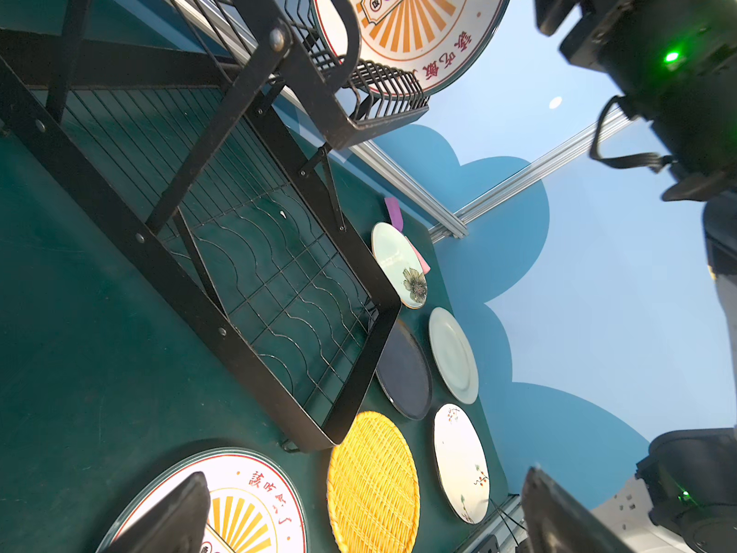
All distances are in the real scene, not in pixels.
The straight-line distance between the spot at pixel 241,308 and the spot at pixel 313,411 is 14.4 cm.
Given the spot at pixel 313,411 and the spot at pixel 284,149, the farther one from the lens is the spot at pixel 284,149.
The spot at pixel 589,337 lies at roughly 73.3 cm from the camera.
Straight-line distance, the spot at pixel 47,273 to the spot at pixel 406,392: 47.2 cm.
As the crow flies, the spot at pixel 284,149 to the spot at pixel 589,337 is 76.4 cm.
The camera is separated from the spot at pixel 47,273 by 24.2 cm.
